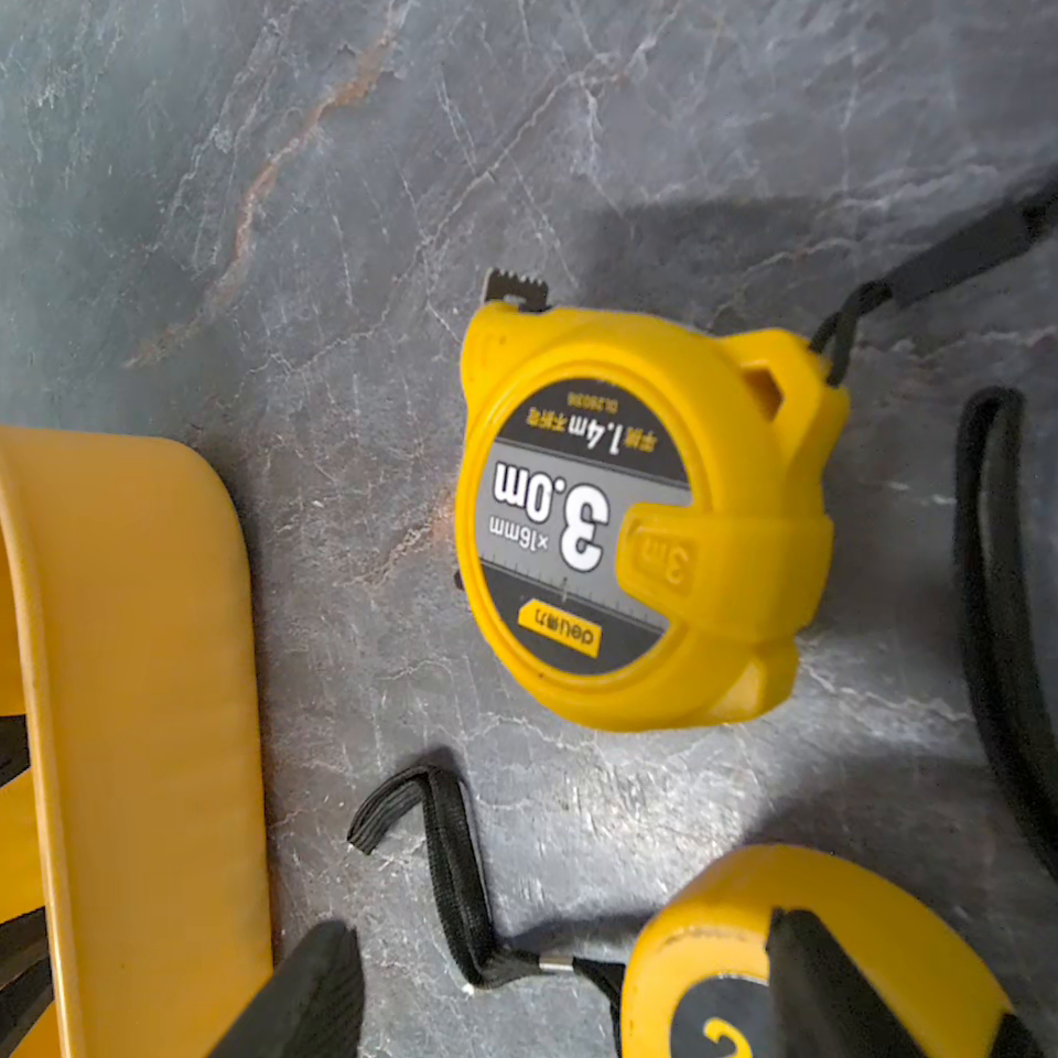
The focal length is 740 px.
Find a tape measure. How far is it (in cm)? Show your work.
Pixel: (643, 526)
Edge pixels: (590, 725), (673, 324)
Apparent size = sqrt((673 - 590)**2 + (725 - 324)**2) = 409 px
Physical size ~ 5.5 cm
Distance from the camera = focal length * physical size / apparent size = 740 * 5.5 / 409 = 10.0 cm
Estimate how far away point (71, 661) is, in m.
0.180
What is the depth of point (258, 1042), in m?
0.071
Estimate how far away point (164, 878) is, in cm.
20.5
